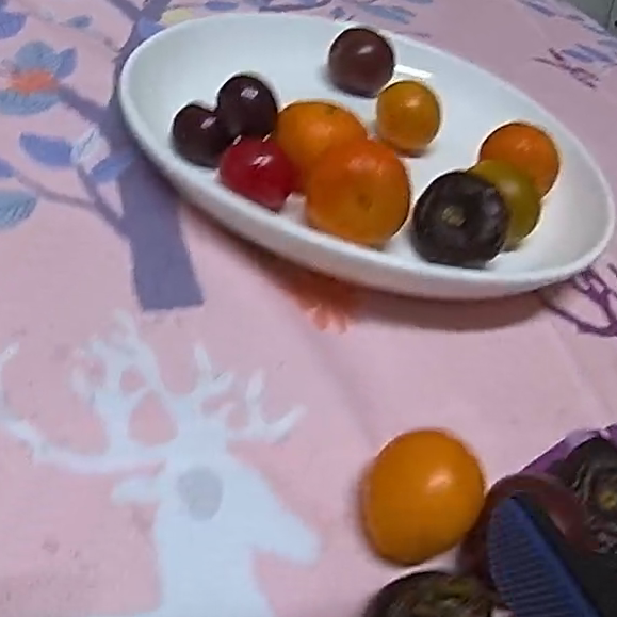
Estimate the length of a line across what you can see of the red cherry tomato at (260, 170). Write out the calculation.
Physical size ≈ 3.1 cm
Opposite edges: (224, 152), (294, 187)
Size in the image = √((294 - 224)² + (187 - 152)²) = 78 px
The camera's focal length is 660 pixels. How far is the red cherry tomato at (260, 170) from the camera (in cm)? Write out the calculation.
Depth = focal length · physical size / size in the image = 660 · 3.1 / 78 = 26.2 cm
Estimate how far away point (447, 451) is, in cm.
17.3
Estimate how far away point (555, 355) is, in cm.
24.8
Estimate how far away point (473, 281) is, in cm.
22.0
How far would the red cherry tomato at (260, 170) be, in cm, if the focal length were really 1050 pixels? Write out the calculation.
Depth = focal length · physical size / size in the image = 1050 · 3.1 / 78 = 41.7 cm
